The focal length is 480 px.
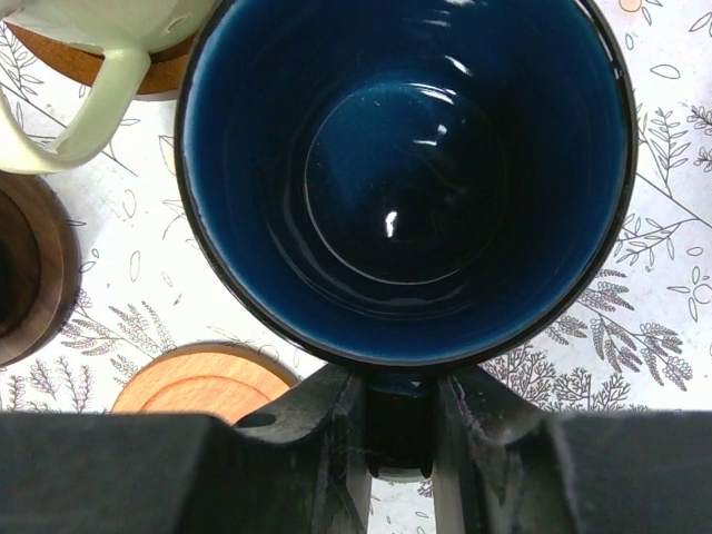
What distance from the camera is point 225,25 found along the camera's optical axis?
0.310 ft

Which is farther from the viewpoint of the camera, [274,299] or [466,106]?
[466,106]

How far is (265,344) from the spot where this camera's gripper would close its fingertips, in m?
0.072

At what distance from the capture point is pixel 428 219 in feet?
0.463

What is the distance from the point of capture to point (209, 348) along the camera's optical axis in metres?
0.199

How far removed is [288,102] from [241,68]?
0.064 feet

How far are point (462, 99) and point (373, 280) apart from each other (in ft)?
0.189

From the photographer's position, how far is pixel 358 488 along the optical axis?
10.6cm

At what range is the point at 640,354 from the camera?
184 millimetres

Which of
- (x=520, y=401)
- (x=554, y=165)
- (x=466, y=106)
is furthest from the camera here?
(x=466, y=106)

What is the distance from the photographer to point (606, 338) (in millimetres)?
184

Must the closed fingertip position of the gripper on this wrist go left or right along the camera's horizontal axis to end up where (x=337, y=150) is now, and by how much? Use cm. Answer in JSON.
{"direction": "left", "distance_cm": 1.9}

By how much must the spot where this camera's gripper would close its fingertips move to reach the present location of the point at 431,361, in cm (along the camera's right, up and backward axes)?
(0.1, 0.1, 5.4)

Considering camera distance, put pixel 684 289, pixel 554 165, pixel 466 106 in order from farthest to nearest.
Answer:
pixel 684 289 > pixel 466 106 > pixel 554 165

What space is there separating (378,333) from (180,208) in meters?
0.120

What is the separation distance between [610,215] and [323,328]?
6.2 centimetres

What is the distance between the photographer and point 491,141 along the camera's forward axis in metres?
0.132

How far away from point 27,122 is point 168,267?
0.251 ft

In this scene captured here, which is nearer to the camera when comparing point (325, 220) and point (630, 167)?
point (630, 167)

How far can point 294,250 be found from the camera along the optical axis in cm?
13.1

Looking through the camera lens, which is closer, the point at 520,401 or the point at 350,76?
the point at 520,401

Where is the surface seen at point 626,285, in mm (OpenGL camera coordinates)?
(108, -7, -181)

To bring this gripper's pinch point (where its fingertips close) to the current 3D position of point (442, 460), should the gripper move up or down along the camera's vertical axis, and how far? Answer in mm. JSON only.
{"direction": "down", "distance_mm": 18}

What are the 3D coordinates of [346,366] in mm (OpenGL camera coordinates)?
(-2, -20, -98)

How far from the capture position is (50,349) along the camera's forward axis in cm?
20.9

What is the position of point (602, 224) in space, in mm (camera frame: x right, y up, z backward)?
(48, 8, -90)

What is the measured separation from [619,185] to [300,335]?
0.069 metres
